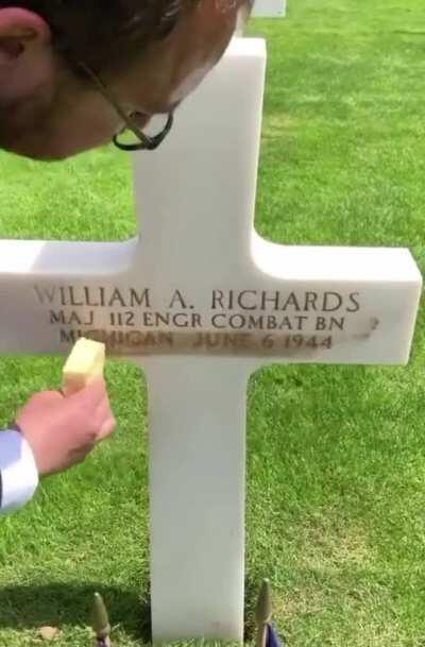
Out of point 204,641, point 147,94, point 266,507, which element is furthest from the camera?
point 266,507

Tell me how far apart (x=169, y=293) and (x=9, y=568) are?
1033mm

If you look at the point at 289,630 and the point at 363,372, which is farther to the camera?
the point at 363,372

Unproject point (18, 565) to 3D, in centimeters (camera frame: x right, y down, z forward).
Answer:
(-48, 60, 262)

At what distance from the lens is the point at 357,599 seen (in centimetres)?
253

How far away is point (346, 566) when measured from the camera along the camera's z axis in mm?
2631

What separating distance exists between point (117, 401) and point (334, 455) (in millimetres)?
728

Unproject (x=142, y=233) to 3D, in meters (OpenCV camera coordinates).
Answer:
(-0.13, -0.16, 1.90)

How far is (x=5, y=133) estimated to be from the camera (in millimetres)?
1041

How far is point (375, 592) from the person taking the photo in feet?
8.37

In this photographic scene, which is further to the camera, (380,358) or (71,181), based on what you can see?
(71,181)

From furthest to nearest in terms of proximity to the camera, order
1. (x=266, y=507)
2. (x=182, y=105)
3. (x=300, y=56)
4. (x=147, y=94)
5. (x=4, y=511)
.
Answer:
(x=300, y=56) → (x=266, y=507) → (x=182, y=105) → (x=4, y=511) → (x=147, y=94)

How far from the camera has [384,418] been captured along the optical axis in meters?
3.17

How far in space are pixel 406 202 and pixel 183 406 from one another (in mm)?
2997

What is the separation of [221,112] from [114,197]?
3.18 metres

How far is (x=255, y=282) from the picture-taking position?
194cm

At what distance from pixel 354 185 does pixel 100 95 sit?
13.7 ft

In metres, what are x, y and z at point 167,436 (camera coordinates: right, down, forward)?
(-0.09, 0.23, 2.10)

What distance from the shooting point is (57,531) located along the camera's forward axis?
2.73m

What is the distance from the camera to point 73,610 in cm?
249

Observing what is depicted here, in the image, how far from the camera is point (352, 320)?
200 centimetres

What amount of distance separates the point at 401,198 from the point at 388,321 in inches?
117

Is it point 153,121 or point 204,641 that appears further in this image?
point 204,641
